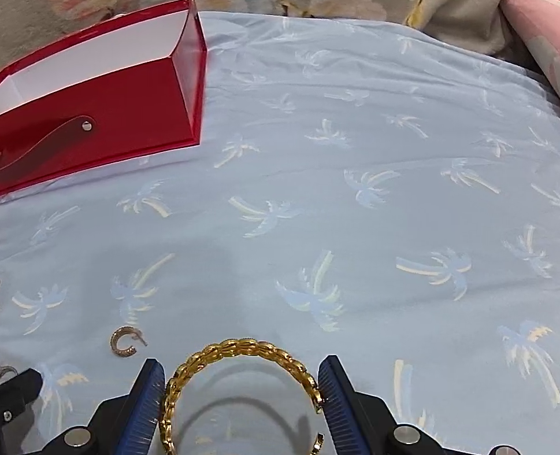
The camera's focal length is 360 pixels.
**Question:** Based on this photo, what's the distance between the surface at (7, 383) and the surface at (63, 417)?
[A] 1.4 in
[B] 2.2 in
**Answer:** [A] 1.4 in

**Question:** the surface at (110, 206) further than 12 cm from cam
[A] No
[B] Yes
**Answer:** [B] Yes

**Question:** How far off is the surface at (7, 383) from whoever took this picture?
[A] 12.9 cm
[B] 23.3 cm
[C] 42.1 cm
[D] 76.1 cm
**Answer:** [A] 12.9 cm

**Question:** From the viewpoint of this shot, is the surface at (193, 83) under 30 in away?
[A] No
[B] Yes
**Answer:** [B] Yes

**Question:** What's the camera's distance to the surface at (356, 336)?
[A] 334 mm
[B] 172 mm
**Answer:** [B] 172 mm

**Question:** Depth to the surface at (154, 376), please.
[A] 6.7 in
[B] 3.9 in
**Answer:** [B] 3.9 in

